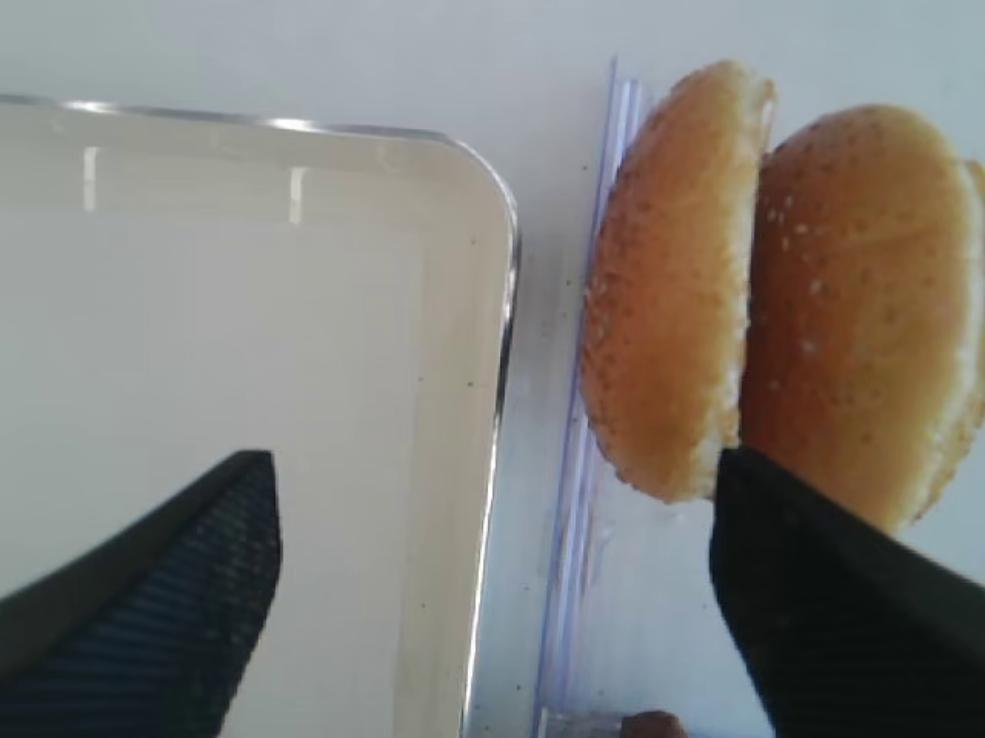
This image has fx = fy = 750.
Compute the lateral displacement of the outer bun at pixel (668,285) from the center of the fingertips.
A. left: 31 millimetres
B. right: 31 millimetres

B. right: 31 millimetres

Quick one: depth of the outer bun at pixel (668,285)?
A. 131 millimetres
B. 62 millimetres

A. 131 millimetres

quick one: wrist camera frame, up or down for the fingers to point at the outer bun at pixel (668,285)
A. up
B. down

A. up

